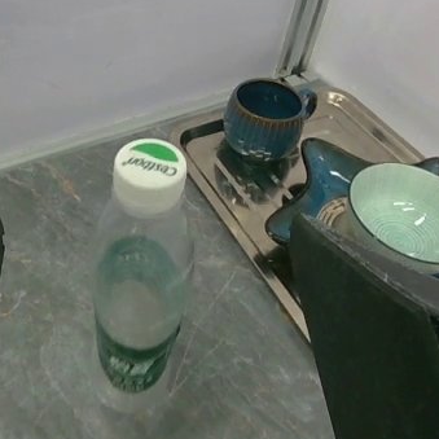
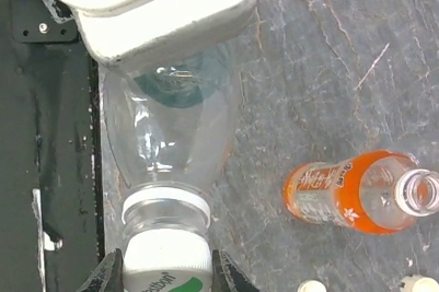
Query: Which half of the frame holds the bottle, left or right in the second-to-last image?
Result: Left.
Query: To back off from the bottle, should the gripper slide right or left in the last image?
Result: Left.
